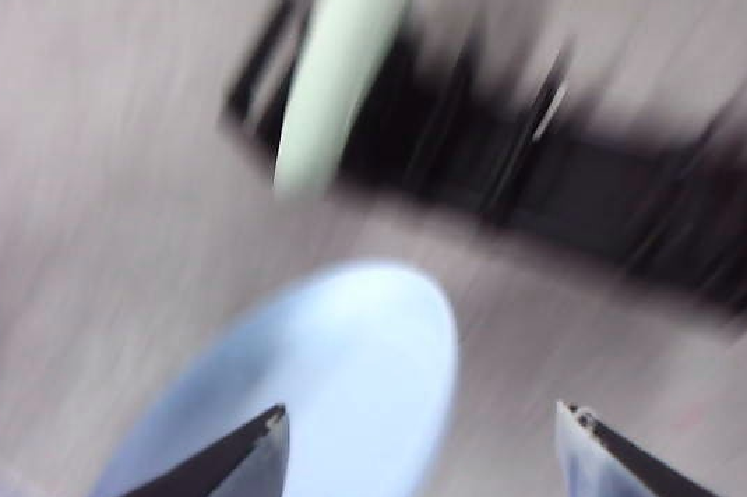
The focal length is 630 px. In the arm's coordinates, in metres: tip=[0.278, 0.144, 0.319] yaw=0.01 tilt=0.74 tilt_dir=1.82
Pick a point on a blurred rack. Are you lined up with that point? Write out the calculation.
Blurred rack: pixel (592, 190)
Where the gripper would land if lowered vertically: (526, 495)
Error right in the image ≈ 0.057 m
Error up in the image ≈ 0.215 m
Image right, in the arm's axes = (cos(yaw), sin(yaw)) = (cos(0.01), sin(0.01)) = (1.000, 0.010)
Image up, in the arm's axes = (-sin(yaw), cos(yaw)) = (-0.010, 1.000)
Move = error right × image right + error up × image up = 0.057 × (1.000, 0.010) + 0.215 × (-0.010, 1.000) = (0.055, 0.216) m
Goal = tip + move = (0.278, 0.144) + (0.055, 0.216) = (0.333, 0.360) m
Length of the move = √(0.055² + 0.216²) = 0.223 m
Lined up (within 0.02 m)? 0.223 ≥ 0.02, so no
